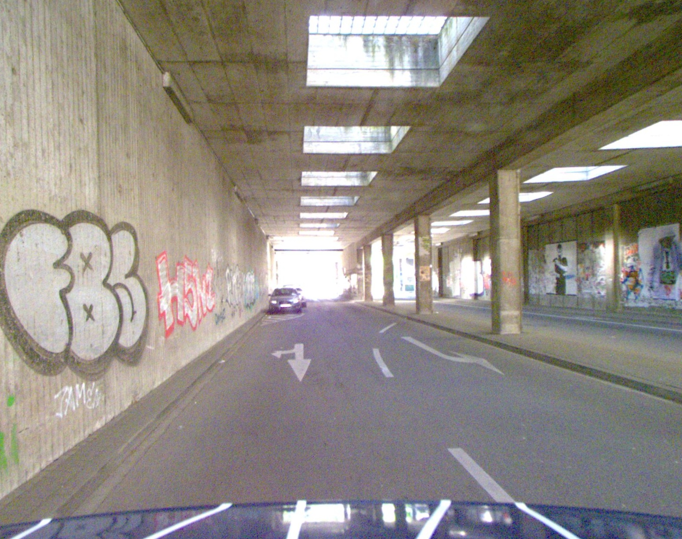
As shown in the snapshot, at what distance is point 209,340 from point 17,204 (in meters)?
7.12

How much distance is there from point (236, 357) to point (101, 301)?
5711 mm

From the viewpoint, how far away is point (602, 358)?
27.2 feet

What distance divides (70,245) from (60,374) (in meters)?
1.19

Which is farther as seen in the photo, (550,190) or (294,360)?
(550,190)

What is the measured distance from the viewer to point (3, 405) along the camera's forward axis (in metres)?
2.78

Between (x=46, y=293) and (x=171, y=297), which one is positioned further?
(x=171, y=297)

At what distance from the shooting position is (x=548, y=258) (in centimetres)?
2403

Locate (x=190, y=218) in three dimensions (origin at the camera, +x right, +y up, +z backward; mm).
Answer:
(-3068, 1018, -8264)

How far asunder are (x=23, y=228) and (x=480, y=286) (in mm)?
31994

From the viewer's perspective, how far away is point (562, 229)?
74.7 ft

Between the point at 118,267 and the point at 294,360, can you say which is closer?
the point at 118,267

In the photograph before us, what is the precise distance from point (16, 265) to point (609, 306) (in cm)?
2123

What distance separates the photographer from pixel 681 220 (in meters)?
16.1

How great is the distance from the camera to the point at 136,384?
17.1 ft

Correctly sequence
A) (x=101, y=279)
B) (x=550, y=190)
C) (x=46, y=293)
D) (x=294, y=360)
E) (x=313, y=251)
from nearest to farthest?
(x=46, y=293) < (x=101, y=279) < (x=294, y=360) < (x=550, y=190) < (x=313, y=251)

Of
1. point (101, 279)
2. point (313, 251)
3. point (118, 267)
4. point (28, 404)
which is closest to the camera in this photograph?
point (28, 404)

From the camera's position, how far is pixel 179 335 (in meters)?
7.21

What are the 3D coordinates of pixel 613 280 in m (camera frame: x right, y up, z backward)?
(11.18, -0.51, -18.99)

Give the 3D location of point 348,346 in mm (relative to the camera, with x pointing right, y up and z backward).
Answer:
(118, -2021, -11108)

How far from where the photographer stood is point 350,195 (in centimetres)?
1604

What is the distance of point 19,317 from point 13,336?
0.16m

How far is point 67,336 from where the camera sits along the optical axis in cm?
364
